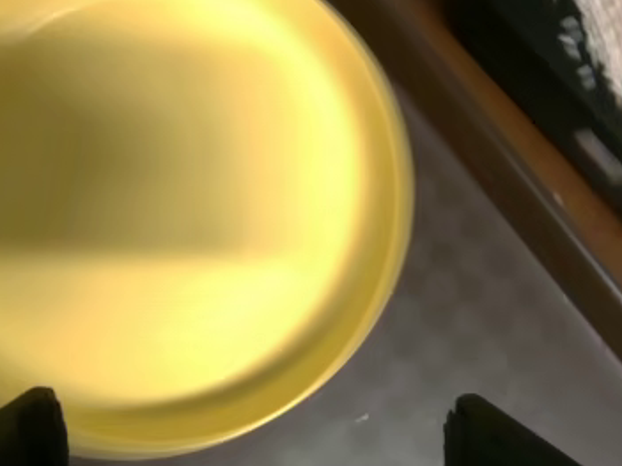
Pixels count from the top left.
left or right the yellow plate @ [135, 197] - Left
